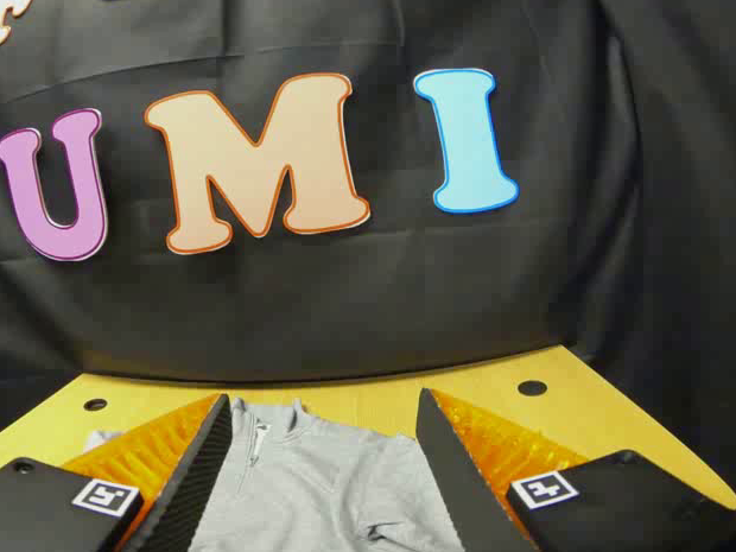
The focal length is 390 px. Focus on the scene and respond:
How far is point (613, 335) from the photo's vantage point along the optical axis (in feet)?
2.649

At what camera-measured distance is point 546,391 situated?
2.025 ft

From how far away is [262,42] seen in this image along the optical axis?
53.7 centimetres

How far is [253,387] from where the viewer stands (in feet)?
2.309

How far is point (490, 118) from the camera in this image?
65.1 centimetres

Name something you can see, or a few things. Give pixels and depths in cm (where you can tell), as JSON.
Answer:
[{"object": "sleeve", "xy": [398, 535]}, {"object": "garment", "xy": [297, 524], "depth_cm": 33.7}]

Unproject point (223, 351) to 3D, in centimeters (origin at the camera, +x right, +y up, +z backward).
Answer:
(-26.7, -16.9, -67.2)

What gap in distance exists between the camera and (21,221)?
491mm

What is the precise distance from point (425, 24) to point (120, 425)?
1.046 m

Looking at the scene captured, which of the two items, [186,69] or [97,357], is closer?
[186,69]

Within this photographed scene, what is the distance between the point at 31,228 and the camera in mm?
505

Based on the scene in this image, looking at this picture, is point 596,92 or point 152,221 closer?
point 152,221

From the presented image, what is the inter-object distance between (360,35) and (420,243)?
1.498 feet

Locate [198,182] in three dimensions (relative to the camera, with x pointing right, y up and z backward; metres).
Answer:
(-0.279, 0.173, -0.568)

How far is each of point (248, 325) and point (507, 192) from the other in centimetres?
55.8

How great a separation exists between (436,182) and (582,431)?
1.786ft

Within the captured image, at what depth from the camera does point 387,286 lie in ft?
2.208
